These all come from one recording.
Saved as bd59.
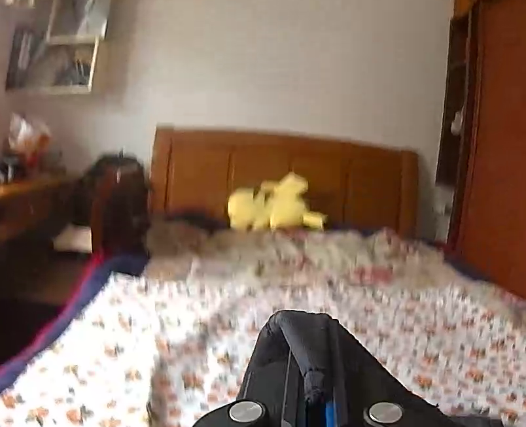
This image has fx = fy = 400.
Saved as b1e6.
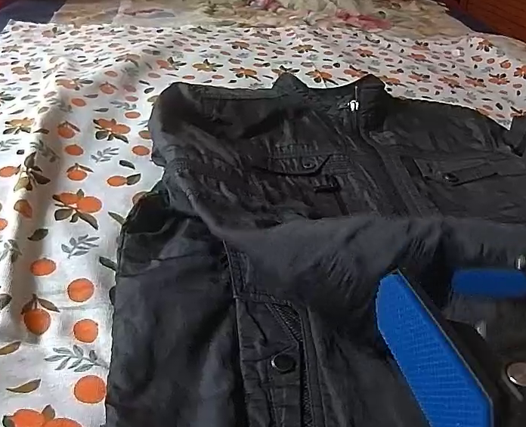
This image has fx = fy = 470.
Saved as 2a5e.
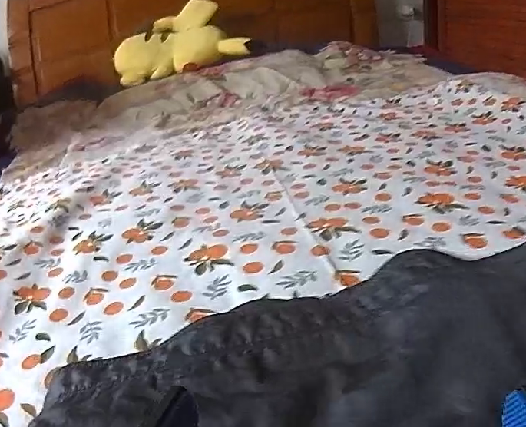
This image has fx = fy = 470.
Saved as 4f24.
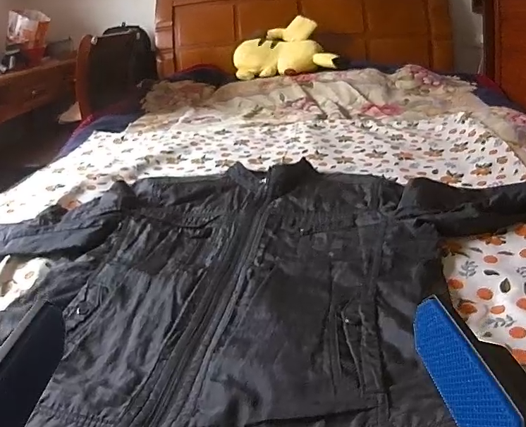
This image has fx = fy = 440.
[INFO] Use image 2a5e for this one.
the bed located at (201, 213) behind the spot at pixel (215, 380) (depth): 0.3 m
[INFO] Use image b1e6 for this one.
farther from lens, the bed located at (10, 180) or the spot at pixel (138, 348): the bed located at (10, 180)
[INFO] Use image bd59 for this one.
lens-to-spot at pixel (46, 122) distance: 2.1 m
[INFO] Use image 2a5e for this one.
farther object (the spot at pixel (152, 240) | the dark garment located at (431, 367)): the spot at pixel (152, 240)
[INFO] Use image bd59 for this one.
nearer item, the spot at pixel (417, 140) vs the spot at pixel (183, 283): the spot at pixel (183, 283)
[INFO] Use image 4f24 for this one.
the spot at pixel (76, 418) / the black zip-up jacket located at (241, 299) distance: 0.2 m
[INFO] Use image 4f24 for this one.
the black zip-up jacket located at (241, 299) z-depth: 0.5 m
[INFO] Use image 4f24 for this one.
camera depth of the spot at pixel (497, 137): 0.9 m
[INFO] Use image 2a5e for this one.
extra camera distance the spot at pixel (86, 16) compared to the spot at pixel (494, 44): 0.3 m
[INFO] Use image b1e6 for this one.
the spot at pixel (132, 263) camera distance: 0.3 m
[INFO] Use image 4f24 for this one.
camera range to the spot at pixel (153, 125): 1.5 m
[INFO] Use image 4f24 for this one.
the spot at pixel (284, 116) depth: 1.4 m
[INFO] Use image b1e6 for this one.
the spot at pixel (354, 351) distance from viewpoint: 0.3 m
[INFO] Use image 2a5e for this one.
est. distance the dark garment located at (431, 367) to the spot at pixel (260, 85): 1.3 m
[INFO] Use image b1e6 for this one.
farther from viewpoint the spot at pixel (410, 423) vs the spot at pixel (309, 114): the spot at pixel (309, 114)
